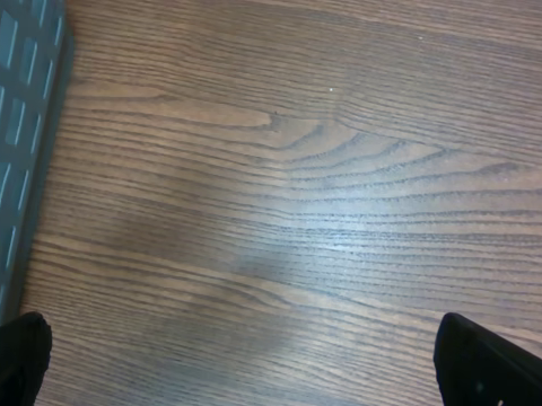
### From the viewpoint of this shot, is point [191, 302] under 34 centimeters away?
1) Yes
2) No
1

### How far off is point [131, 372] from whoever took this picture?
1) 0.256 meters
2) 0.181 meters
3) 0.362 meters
1

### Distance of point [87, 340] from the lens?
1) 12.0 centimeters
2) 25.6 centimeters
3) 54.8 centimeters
2

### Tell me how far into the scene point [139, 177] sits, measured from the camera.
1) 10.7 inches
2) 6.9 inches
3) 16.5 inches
1

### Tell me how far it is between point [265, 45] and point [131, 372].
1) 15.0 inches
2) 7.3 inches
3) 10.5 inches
3

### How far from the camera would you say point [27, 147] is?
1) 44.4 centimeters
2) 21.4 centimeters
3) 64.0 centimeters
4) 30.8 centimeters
2

